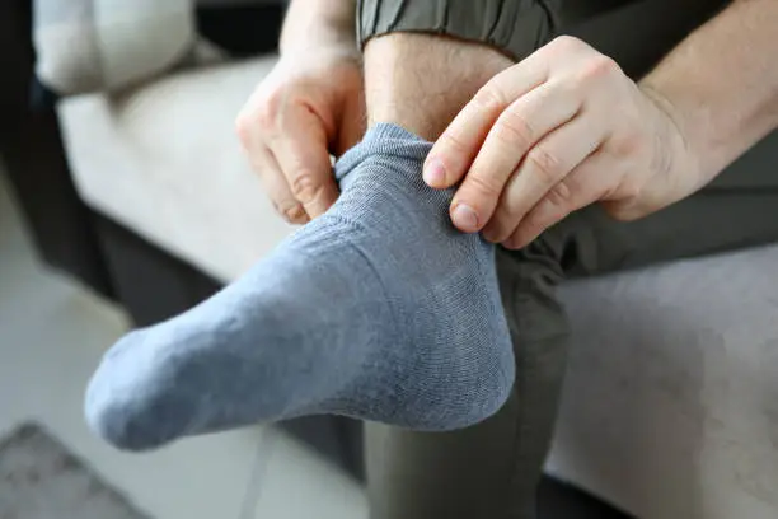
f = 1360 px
Operator: Which of the spot at pixel (x=207, y=410) and the spot at pixel (x=573, y=197) is at the greater distance from the camera? Format: JSON
Robot: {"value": "spot at pixel (x=573, y=197)"}
Operator: What's the distance from my viewpoint to the gray sock at (x=327, y=323) (inches)? A rough figure will do. Format: JSON
Robot: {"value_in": 28}
Operator: Between the spot at pixel (x=643, y=428) and the spot at pixel (x=552, y=136), which is nearer the lens? Format: JSON
Robot: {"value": "spot at pixel (x=552, y=136)"}
Operator: Taking depth into account, what's the distance between the gray sock at (x=327, y=323) and the spot at pixel (x=207, y=410) (inches)? A rough figure will do. Format: JSON
Robot: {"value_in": 3}
